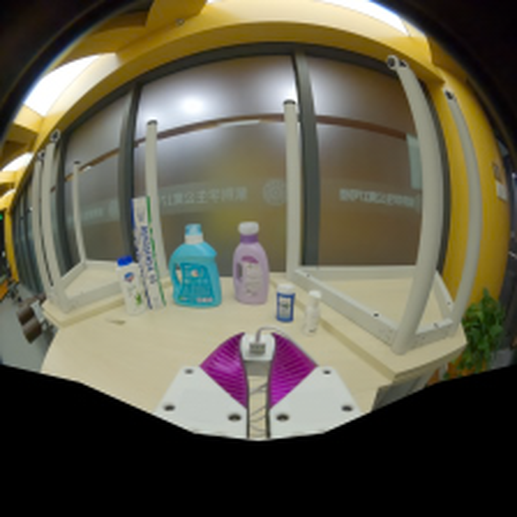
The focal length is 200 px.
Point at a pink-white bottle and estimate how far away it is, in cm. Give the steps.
Pixel: (250, 259)
Edges: (251, 222), (251, 303)
Apparent size = 303 - 222 = 81 px
True size ≈ 27.0 cm
Distance = focal length · true size / apparent size = 200 · 27.0 / 81 = 66.7 cm
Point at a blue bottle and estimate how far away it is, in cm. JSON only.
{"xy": [199, 285], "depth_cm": 64.5}
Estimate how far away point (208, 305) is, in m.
0.67
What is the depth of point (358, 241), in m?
0.90
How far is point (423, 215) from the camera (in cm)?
28.9
